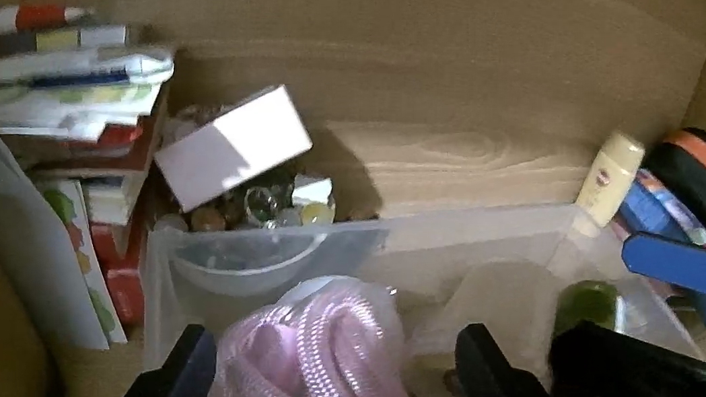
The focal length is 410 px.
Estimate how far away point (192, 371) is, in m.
0.097
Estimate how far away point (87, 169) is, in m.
0.138
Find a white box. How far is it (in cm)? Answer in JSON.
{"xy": [236, 147], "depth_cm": 19.0}
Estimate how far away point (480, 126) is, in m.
0.301
